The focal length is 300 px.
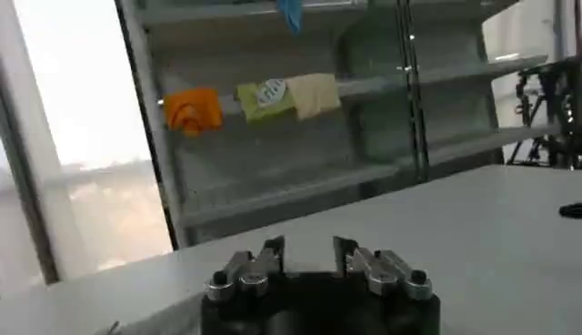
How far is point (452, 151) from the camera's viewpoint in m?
1.408

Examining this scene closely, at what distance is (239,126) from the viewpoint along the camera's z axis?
1.447 m

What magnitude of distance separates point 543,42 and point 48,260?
3289mm

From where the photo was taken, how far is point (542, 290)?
0.867 feet

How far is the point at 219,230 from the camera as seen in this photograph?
4.677ft

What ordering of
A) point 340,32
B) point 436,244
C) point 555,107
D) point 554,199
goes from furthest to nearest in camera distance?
point 555,107
point 340,32
point 554,199
point 436,244

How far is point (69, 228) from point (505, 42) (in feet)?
9.306

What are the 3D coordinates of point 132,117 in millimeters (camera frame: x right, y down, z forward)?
(-819, -274, 1532)

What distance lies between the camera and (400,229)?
0.451 metres

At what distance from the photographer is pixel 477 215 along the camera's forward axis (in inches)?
17.84

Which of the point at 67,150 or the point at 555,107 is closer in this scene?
the point at 67,150

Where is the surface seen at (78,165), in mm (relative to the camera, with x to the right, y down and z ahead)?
(-1071, -31, 1494)

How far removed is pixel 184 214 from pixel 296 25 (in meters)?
0.820

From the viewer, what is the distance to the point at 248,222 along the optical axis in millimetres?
1461

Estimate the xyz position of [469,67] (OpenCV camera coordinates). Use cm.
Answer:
(82.9, -48.2, 138.9)

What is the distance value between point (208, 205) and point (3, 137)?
3.626 ft

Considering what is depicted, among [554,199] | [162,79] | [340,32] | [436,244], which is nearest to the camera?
[436,244]

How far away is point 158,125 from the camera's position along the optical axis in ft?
3.413

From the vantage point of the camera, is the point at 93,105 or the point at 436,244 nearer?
the point at 436,244

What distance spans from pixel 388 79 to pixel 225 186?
0.875 meters

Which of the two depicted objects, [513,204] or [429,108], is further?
[429,108]

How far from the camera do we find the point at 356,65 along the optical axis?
1.563 metres

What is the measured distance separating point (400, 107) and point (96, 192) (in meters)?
1.517
